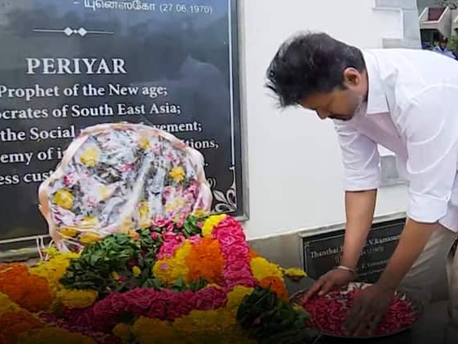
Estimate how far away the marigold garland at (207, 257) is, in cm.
127.0
